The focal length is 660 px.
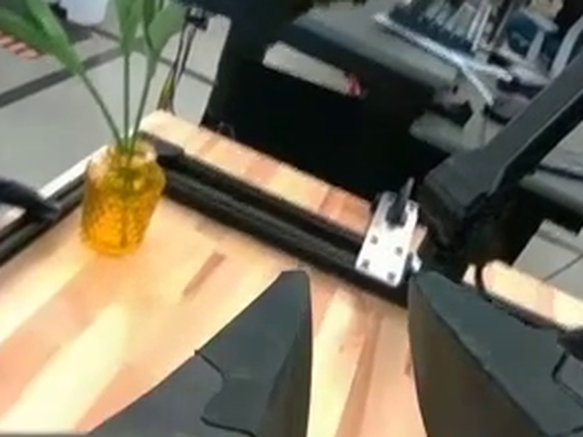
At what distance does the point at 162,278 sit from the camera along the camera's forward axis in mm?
623

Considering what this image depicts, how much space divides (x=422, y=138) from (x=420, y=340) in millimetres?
892

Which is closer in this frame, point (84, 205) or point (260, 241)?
point (84, 205)

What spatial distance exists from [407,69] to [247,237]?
0.385 m

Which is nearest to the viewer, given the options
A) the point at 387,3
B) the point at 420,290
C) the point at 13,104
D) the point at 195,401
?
the point at 195,401

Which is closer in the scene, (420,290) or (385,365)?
(420,290)

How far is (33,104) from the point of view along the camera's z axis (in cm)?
239.4

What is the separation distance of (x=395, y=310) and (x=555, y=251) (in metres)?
2.325

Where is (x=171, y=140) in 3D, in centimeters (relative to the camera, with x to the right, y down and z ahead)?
(-14.8, -9.7, 80.8)

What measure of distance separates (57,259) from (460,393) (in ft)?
1.843

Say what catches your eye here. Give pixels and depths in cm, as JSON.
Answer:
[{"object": "yellow vase", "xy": [122, 199], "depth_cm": 60.5}]

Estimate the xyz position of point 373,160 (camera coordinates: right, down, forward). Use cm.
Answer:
(13.0, -9.1, 102.9)

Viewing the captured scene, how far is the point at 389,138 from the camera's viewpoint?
1007 millimetres

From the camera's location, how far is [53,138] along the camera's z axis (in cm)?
225.7

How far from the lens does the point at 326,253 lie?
2.338ft

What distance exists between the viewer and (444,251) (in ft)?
2.251

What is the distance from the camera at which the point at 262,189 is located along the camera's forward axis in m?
0.764

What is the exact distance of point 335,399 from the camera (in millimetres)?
570
